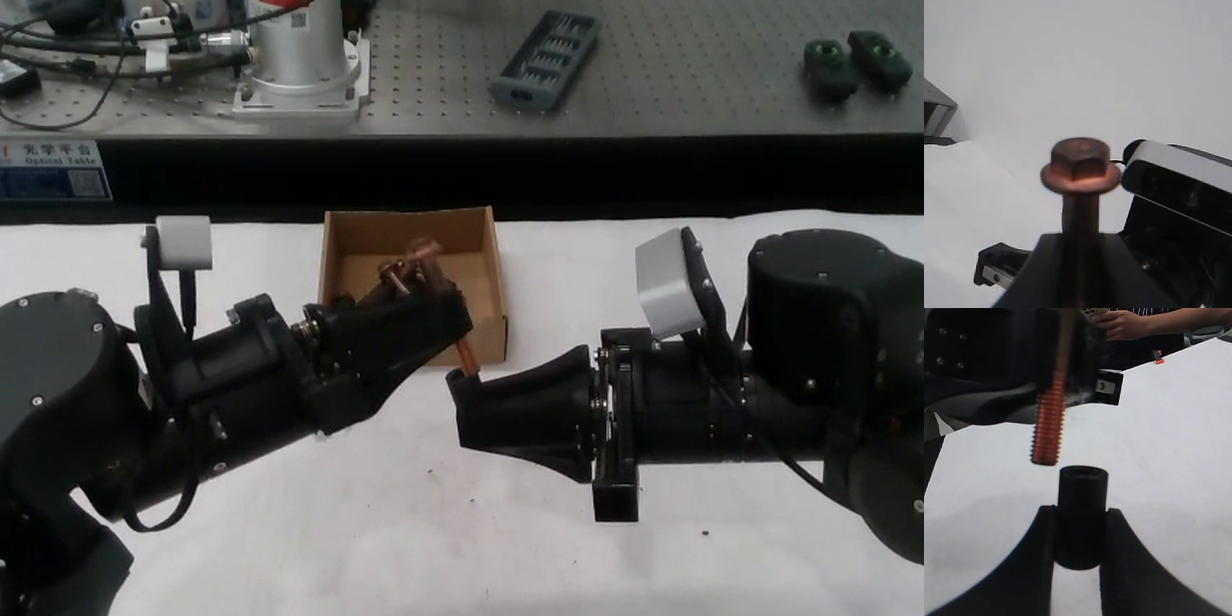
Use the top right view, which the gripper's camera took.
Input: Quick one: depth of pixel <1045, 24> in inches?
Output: 30.4
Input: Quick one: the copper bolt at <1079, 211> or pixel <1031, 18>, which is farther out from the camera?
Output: pixel <1031, 18>
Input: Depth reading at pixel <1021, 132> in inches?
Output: 31.8
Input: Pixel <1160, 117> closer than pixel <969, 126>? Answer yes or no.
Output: yes
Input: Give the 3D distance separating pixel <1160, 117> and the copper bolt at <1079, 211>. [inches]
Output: 25.5
